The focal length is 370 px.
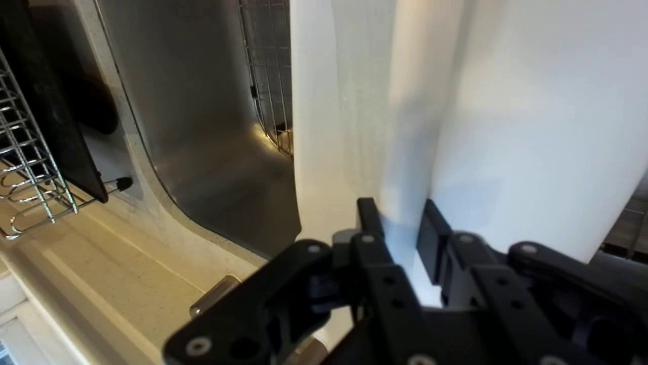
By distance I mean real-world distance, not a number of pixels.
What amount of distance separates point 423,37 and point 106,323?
62.5cm

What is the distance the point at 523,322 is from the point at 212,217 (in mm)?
529

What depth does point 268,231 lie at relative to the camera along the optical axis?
1.722ft

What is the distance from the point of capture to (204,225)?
0.540 metres

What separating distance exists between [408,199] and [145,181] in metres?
0.511

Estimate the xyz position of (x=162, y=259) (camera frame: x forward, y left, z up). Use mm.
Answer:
(660, 290, -134)

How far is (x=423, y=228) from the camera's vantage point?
0.153m

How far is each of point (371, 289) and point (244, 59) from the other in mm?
613

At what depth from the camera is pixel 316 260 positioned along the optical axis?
113 millimetres

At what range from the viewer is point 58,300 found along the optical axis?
618mm

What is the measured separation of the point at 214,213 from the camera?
57.2 cm

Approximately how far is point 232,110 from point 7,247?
554 mm

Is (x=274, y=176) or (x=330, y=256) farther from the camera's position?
(x=274, y=176)

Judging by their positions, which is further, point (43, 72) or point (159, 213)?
point (159, 213)

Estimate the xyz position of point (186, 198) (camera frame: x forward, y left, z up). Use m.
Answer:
(0.578, 0.218, -0.023)

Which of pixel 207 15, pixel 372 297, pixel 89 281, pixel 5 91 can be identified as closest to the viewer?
pixel 372 297

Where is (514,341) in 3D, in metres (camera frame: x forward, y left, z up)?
(0.075, -0.038, -0.032)

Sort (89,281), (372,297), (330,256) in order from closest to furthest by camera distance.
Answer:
(372,297), (330,256), (89,281)

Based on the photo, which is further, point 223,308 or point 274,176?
point 274,176

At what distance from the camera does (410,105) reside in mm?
135

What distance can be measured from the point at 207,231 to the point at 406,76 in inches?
17.94

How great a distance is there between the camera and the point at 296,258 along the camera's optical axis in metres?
0.114
